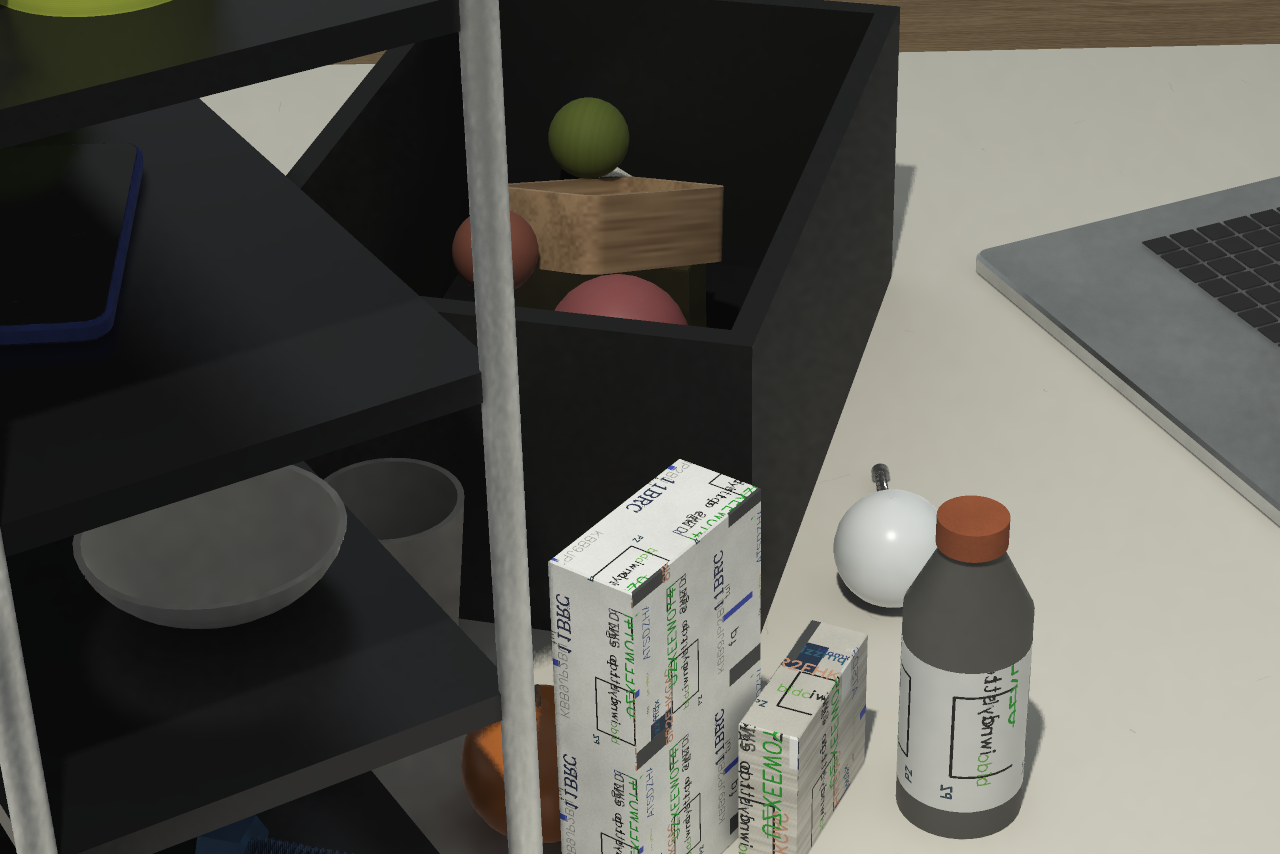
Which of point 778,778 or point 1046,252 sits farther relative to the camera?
point 1046,252

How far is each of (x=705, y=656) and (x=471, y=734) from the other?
121 millimetres

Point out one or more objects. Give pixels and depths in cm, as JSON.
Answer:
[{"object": "tray", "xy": [621, 223], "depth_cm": 134.6}, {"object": "bowl", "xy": [218, 551], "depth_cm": 108.4}]

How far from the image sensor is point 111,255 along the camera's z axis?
994 mm

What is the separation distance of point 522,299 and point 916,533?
0.295 metres

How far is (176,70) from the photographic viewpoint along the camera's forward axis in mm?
820

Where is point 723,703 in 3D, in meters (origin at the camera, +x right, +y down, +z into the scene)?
(0.034, 0.114, 1.117)

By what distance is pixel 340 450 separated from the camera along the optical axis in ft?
4.171

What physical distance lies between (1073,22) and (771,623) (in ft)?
9.928

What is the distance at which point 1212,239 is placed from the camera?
1589mm

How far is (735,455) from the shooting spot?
121.7 cm

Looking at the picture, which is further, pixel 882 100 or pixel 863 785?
pixel 882 100

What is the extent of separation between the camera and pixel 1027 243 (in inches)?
62.66

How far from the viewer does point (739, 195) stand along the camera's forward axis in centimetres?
156.9

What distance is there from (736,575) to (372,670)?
0.524 feet

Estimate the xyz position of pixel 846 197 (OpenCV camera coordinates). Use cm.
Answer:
(10.6, -11.8, 139.0)

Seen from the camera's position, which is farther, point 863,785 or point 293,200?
point 863,785

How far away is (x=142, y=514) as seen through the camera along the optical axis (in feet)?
3.569
